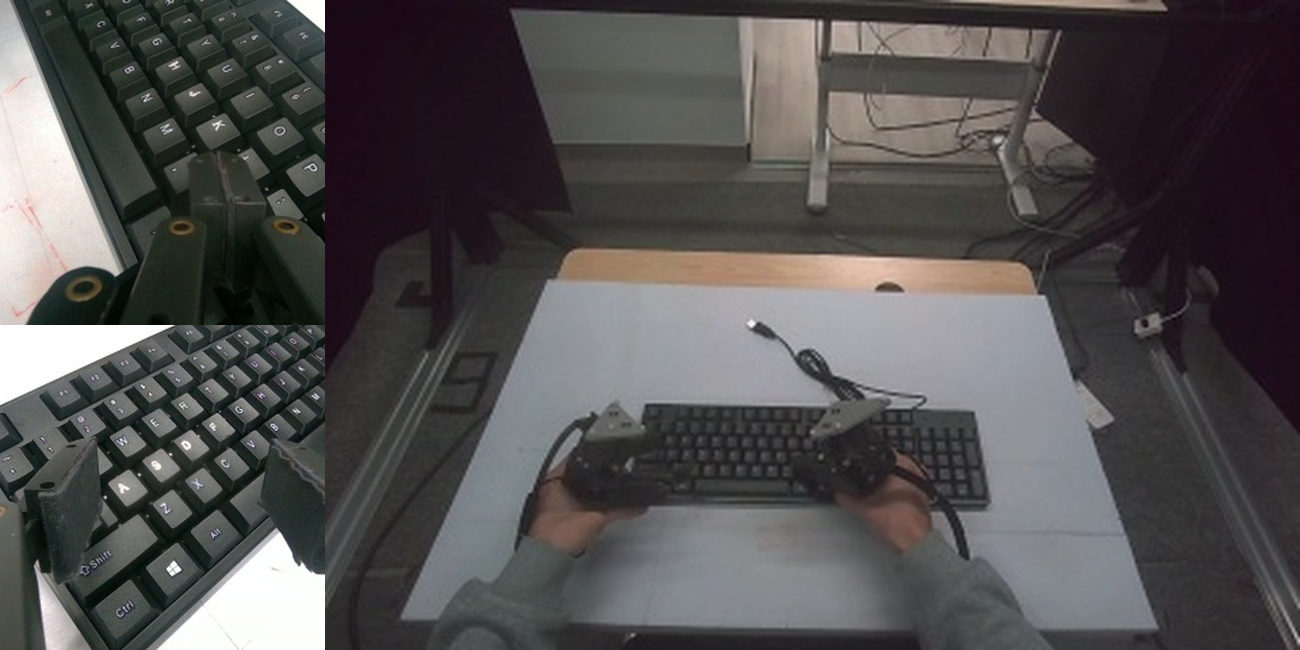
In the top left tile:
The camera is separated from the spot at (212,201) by 0.074 m.
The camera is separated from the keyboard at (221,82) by 0.129 m.
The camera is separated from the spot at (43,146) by 0.153 m.
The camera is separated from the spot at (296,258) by 0.059 m.
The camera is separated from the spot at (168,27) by 0.152 m.
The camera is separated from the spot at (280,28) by 0.141 m.
